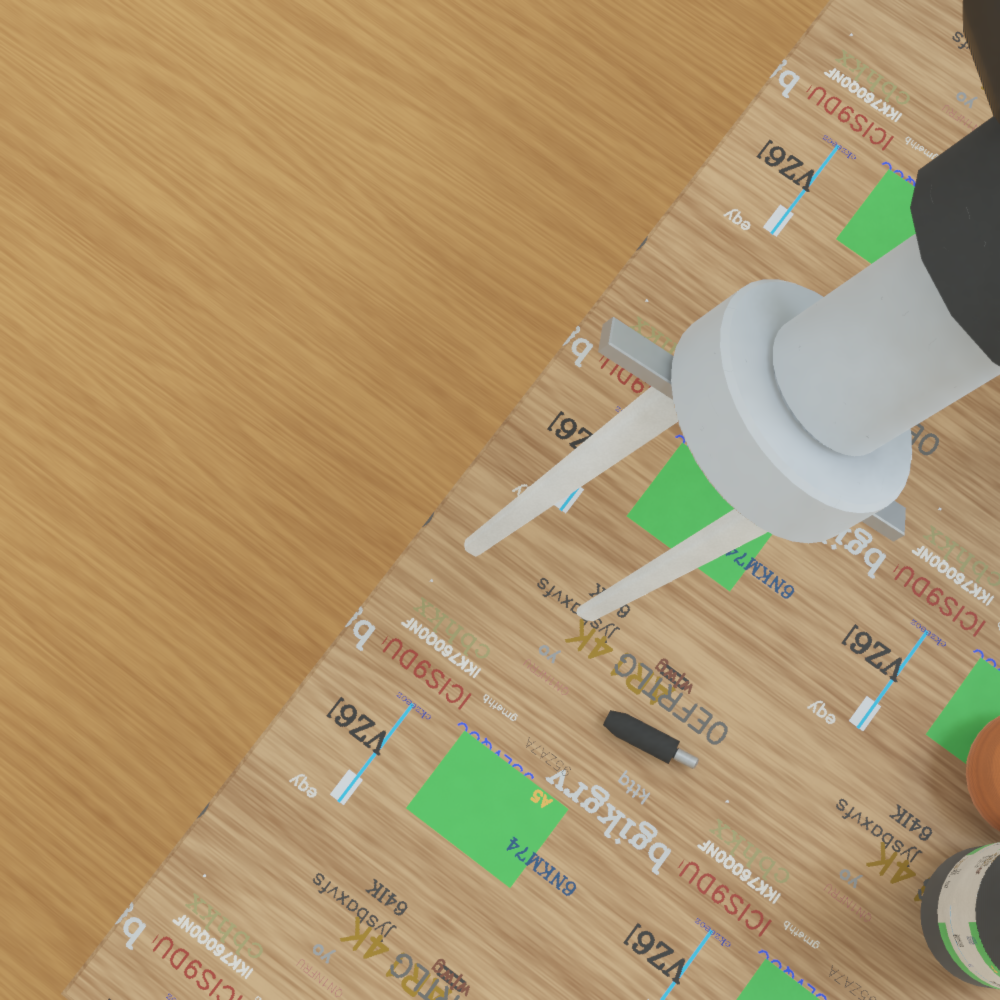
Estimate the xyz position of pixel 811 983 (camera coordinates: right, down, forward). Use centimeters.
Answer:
(13.3, 20.7, 88.6)

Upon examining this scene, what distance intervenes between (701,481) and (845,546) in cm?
7.0

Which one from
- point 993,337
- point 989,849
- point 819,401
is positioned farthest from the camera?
point 989,849

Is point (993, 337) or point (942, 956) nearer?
point (993, 337)

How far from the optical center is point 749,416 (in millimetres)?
606

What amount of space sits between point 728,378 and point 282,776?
37.4cm

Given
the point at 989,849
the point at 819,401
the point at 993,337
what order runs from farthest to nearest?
the point at 989,849 > the point at 819,401 > the point at 993,337

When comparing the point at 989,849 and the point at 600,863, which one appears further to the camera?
the point at 600,863

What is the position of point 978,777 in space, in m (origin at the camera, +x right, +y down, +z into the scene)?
(0.199, 0.116, 0.863)

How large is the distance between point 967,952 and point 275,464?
91.8cm

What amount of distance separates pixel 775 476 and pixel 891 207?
383 millimetres

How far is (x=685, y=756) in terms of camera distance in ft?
2.945

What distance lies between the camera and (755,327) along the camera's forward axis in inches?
24.65

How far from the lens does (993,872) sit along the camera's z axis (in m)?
0.766

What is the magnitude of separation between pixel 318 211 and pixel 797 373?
3.621 ft

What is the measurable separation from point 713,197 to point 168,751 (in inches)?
31.21

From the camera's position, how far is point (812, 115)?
965mm

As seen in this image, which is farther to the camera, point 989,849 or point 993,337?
point 989,849

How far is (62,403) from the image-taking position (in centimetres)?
164.2

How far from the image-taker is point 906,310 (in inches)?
22.84

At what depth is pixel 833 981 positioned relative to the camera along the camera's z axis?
0.886 m

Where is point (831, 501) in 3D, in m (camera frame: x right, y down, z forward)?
(0.098, 0.000, 0.613)

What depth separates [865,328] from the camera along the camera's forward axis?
591 mm
